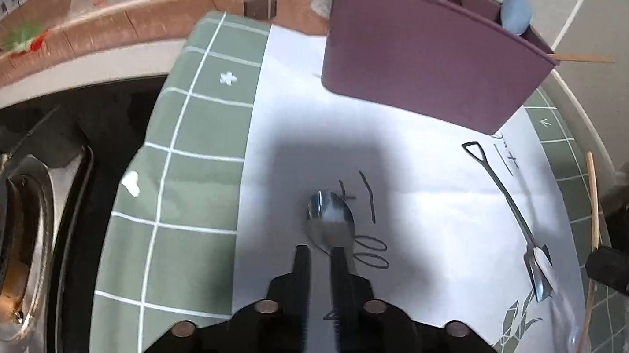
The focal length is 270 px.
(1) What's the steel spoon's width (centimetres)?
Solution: 2.9 centimetres
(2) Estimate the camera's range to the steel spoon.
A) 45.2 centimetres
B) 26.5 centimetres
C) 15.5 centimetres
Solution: C
